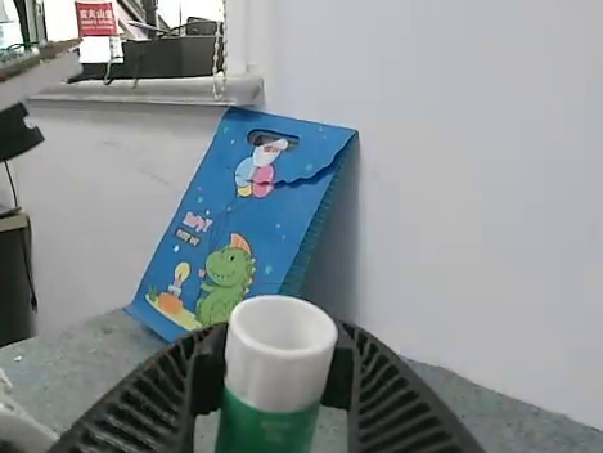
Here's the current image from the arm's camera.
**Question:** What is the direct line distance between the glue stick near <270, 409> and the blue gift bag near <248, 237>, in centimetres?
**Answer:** Around 47.6 cm

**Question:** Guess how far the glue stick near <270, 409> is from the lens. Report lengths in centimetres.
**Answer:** Around 11.3 cm

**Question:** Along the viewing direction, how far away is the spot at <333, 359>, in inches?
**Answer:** Around 4.6 in

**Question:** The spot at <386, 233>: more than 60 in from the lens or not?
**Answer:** Nope

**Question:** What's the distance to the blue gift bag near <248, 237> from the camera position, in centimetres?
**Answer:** Around 58.6 cm

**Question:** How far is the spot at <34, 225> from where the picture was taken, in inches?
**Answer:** Around 47.4 in

